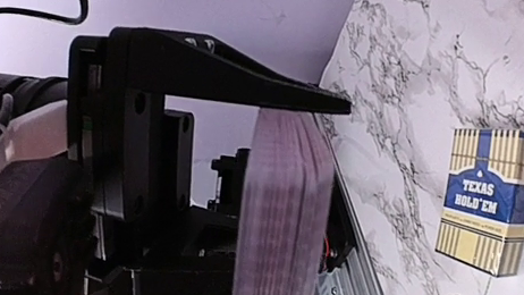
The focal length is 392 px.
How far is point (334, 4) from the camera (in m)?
0.581
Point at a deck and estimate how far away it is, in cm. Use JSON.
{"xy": [283, 254], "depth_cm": 7.4}
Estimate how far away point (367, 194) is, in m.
0.412
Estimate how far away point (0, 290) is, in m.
0.053
